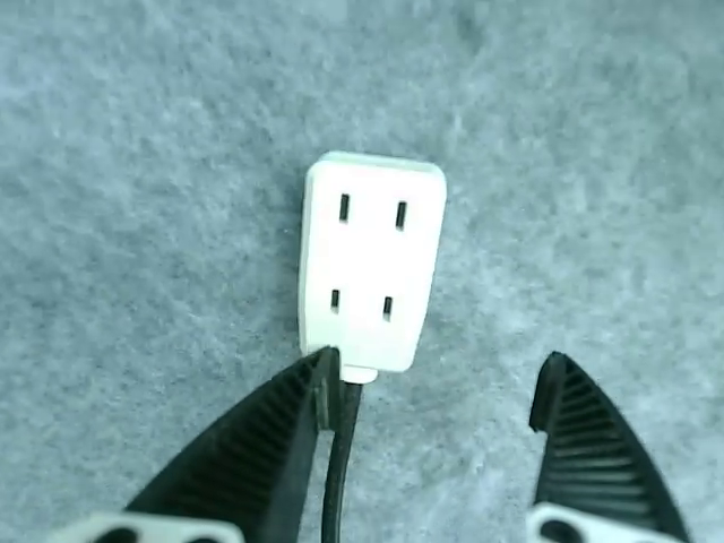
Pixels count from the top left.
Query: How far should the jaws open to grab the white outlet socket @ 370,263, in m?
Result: 0.030 m wide.
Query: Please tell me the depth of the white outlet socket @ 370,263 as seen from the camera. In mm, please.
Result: Depth: 113 mm.
